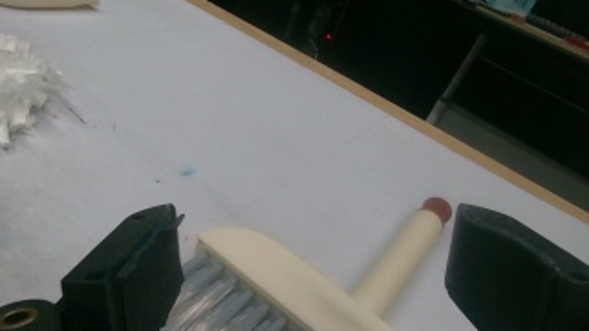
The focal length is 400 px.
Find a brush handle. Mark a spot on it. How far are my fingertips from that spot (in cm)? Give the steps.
Where the fingertips would meet: pixel (314, 240), depth ≈ 11.2 cm
Brush handle: pixel (381, 286), depth ≈ 22.3 cm
Ahead = object depth - fingertip depth = 22.3 - 11.2 = 11.1 cm
Right of the fingertips ≈ 4.6 cm
Down from the fingertips ≈ 3.2 cm
Straight-line distance = sqrt(ahead^2 + right^2 + down^2) = sqrt(11.1^2 + 4.6^2 + 3.2^2) = 12.4 cm
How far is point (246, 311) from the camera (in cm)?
18.0
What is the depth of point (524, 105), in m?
1.40
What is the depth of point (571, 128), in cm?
134.6
